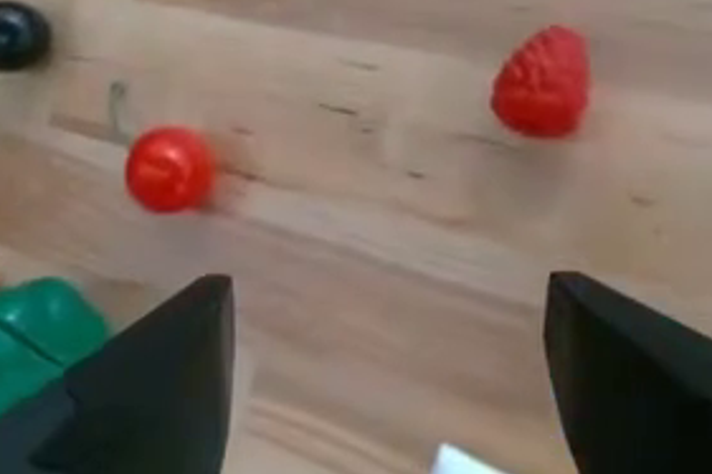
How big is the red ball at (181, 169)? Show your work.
Actual size ~ 2.5 cm
Edges: (125, 169), (214, 169)
Size in pixels = 214 - 125 = 89 px
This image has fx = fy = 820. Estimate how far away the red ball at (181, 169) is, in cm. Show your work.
Depth = focal length * actual size / size in pixels = 820 * 2.5 / 89 = 23.0 cm
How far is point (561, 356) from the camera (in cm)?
9.9
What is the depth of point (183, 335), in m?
0.09
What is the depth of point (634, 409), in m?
0.08
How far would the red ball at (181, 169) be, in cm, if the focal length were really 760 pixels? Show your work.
Depth = focal length * actual size / size in pixels = 760 * 2.5 / 89 = 21.3 cm
